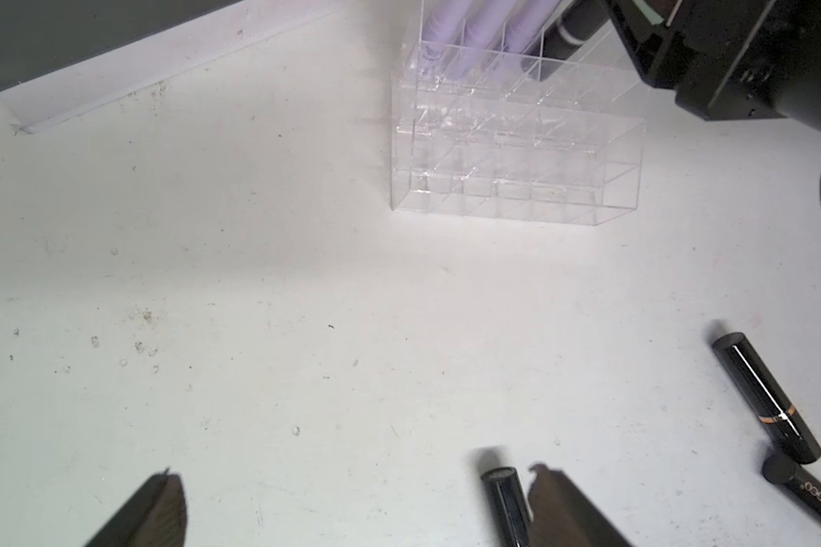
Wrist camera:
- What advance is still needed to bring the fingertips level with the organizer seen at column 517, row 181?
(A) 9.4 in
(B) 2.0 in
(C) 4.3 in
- (A)
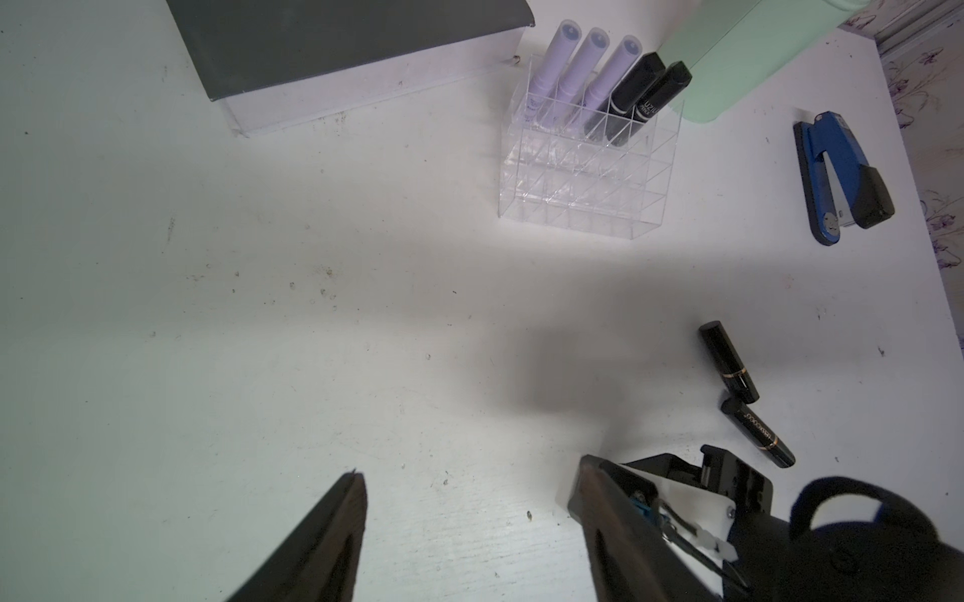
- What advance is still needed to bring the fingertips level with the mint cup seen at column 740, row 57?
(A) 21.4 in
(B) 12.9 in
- (B)
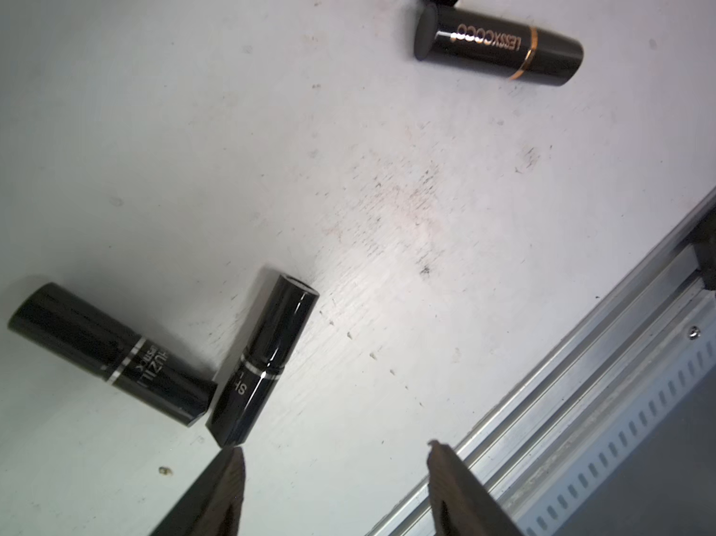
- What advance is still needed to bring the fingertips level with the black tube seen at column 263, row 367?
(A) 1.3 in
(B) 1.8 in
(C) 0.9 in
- (B)
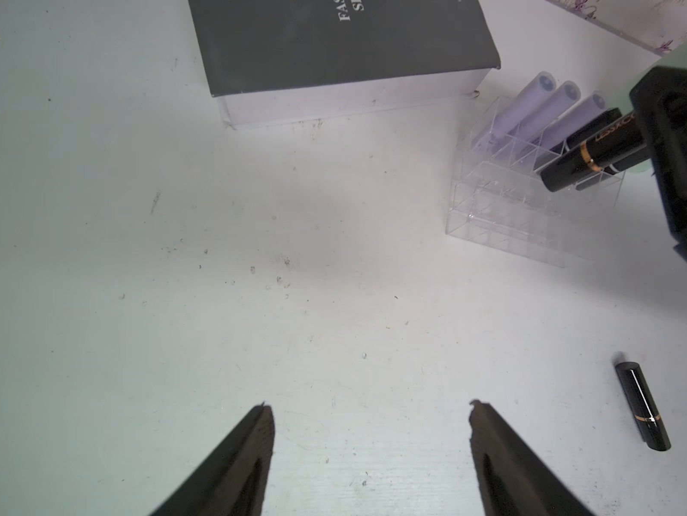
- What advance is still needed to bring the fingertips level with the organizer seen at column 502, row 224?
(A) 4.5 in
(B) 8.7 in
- (B)
